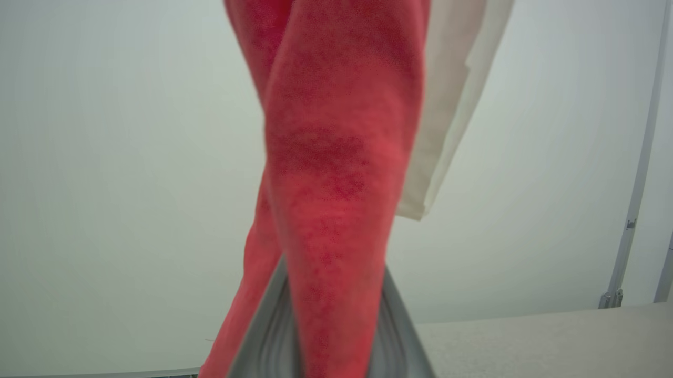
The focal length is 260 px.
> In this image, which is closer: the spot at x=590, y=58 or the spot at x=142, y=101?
the spot at x=142, y=101
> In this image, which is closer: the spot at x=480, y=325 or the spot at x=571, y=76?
the spot at x=480, y=325
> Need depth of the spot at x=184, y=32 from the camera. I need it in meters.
0.529 m
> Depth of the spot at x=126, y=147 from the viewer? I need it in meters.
0.543 m
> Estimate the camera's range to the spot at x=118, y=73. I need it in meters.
0.516 m
